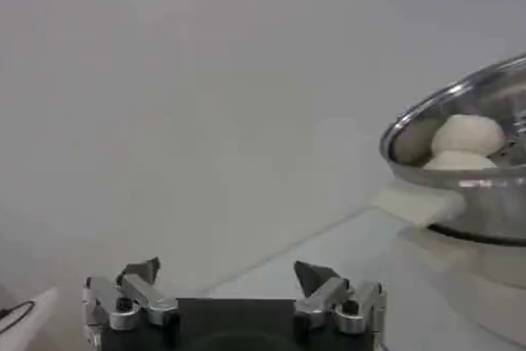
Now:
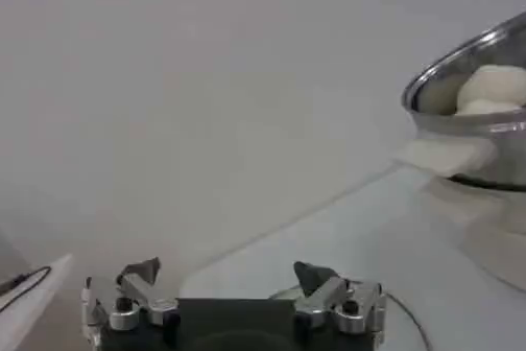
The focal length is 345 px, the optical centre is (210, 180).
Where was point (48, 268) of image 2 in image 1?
[31, 304]
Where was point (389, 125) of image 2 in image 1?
[372, 162]
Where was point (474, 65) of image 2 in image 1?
[445, 114]
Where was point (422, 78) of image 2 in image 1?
[397, 126]
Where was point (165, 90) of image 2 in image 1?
[155, 125]
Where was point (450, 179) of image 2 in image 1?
[425, 227]
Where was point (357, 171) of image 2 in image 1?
[342, 206]
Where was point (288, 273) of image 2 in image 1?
hidden
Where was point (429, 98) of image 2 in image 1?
[405, 145]
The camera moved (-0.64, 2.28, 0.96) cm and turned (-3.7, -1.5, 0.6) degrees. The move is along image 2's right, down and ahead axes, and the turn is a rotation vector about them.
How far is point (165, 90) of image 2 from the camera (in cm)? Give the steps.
Same point in image 1: (155, 125)
Lens distortion: small
Without the rotation = (155, 125) rotated by (3.7, 1.5, -0.6) degrees = (163, 103)
Disparity in y = 103 - 90 = 13 px
Pixels from centre = 103 - 180 = -77 px
Depth = (focal length · move down - pixels from centre · move ahead) / disparity = (345 · 2.28 - (-77) · 0.96) / 13 = (786.6 - (-73.92)) / 13 = 860.52 / 13 = 66.2 cm
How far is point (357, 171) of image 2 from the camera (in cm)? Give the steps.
Same point in image 1: (342, 206)
Lens distortion: small
Without the rotation = (342, 206) rotated by (3.7, 1.5, -0.6) degrees = (352, 182)
Disparity in y = 182 - 171 = 11 px
Pixels from centre = 182 - 180 = 2 px
Depth = (focal length · move down - pixels from centre · move ahead) / disparity = (345 · 2.28 - 2 · 0.96) / 11 = (786.6 - 1.92) / 11 = 784.68 / 11 = 71.3 cm
